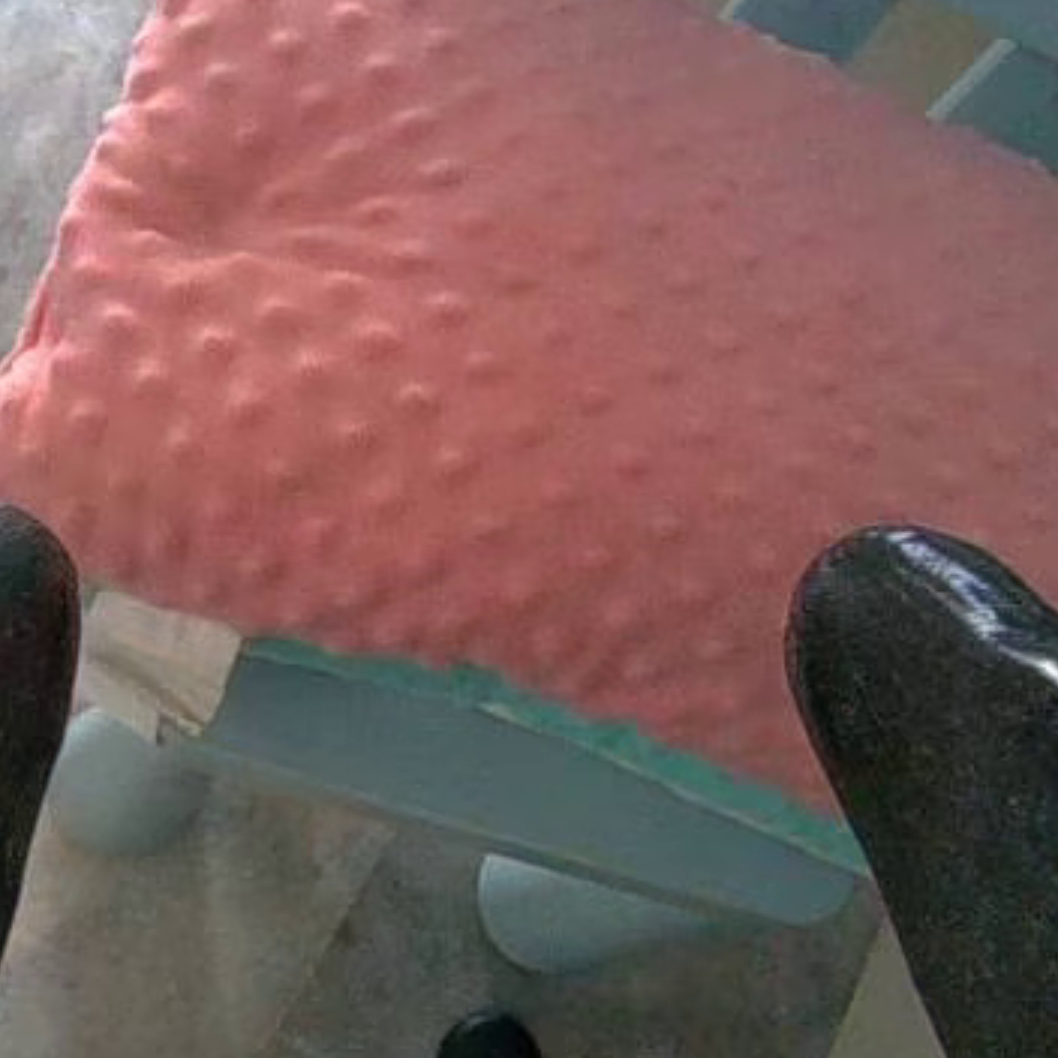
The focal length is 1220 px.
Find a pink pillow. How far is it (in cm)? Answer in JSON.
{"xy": [491, 308], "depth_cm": 32.3}
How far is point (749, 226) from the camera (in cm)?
33.7
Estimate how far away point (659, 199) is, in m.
0.336
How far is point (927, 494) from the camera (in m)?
0.324
